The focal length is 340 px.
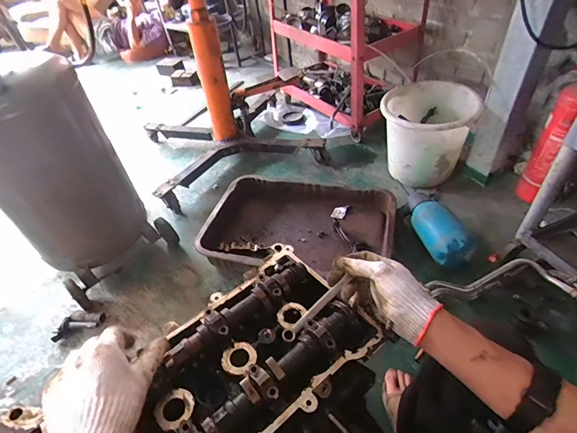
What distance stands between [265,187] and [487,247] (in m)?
0.857

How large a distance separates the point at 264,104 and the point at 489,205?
1.312 m

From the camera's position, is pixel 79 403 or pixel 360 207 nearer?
pixel 79 403

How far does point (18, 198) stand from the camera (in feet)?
3.120

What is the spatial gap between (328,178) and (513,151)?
0.797m

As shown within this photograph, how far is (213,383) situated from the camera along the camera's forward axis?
1.407 ft

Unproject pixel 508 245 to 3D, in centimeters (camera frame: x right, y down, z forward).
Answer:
(73.3, 9.7, 116.4)

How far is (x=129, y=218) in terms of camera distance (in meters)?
1.205

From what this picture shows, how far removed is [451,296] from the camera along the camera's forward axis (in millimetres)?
1047

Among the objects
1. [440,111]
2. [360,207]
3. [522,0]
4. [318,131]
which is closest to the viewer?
[522,0]

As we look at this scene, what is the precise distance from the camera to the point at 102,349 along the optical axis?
32.5 cm

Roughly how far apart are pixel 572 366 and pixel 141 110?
2.594 m

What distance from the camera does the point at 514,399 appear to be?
37.6 centimetres

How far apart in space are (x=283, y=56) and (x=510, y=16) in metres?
1.794

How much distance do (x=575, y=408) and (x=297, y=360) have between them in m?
0.284

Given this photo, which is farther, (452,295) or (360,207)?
(360,207)

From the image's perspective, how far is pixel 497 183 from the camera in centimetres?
151.3

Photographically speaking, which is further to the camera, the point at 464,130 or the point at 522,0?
the point at 464,130

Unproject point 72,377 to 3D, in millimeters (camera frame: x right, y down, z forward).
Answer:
(-197, 147, 309)

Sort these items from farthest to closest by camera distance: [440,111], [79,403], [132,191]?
[440,111]
[132,191]
[79,403]

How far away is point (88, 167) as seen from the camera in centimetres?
106.1

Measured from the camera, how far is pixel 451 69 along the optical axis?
5.405 ft

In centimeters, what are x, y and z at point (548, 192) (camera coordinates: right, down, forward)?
(74.7, -7.0, 100.5)
